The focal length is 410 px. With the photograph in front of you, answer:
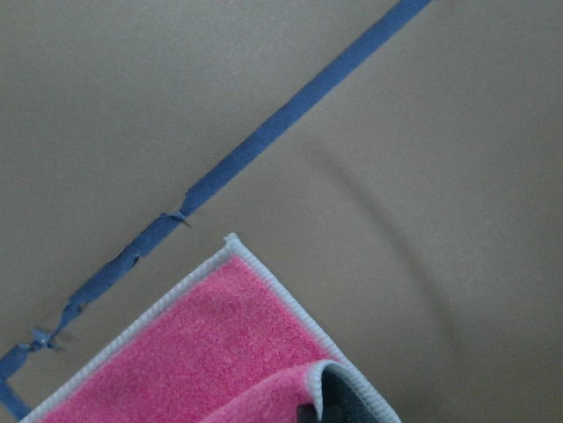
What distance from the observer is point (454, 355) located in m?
0.199

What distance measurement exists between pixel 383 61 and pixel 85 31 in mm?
145

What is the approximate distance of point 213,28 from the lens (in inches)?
7.72

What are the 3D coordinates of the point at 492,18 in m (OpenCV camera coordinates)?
(0.100, -0.092, 0.194)

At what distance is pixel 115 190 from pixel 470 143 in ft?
0.570

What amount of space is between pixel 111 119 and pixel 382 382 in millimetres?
185

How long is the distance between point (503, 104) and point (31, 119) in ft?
0.754

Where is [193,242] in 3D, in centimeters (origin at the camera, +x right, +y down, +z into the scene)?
(-4.4, 1.6, 20.0)

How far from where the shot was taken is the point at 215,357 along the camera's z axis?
0.197 m

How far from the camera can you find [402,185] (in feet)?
0.647

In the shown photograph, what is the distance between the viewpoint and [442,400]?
0.200m

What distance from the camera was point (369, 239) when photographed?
0.650 ft

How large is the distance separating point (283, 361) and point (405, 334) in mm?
61

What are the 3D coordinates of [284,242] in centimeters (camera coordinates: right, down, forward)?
(0.1, 1.6, 19.9)

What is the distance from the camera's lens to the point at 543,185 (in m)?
0.196

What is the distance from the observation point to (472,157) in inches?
7.73

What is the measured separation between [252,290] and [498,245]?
0.121 meters

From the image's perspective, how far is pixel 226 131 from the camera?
19.8cm
